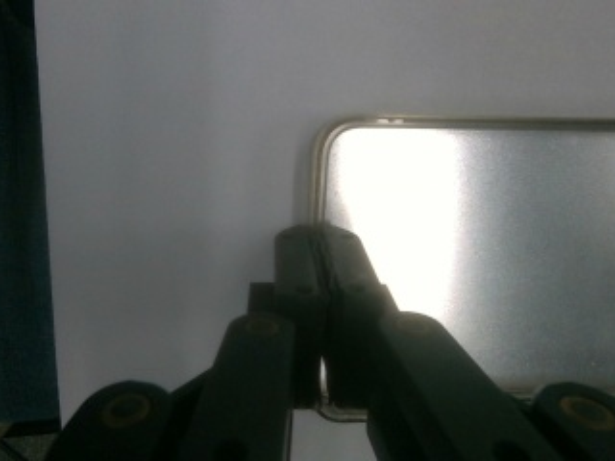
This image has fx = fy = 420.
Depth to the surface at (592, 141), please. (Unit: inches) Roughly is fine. 5 inches
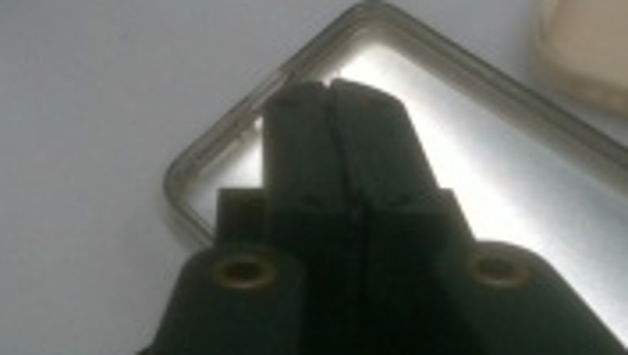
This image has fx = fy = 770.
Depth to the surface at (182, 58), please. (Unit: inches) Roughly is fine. 8 inches
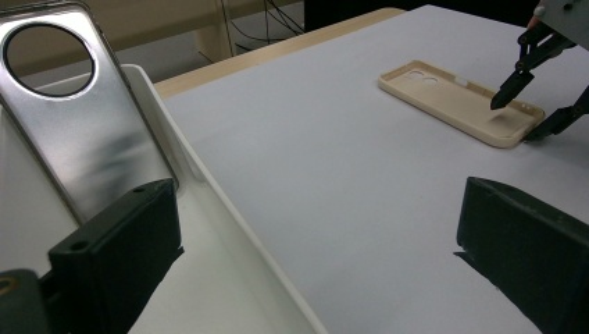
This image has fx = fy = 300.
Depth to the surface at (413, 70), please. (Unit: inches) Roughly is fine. 16 inches
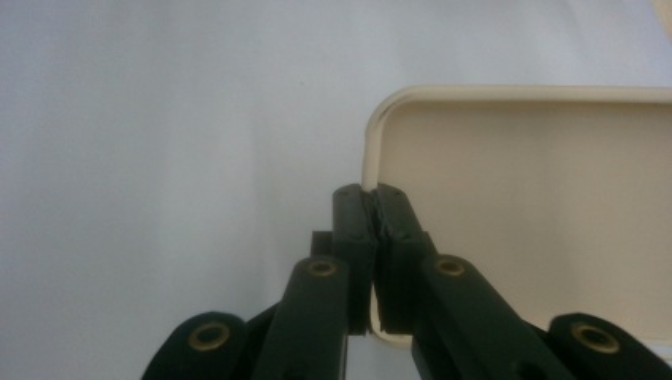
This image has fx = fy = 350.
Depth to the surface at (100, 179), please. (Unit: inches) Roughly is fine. 6 inches
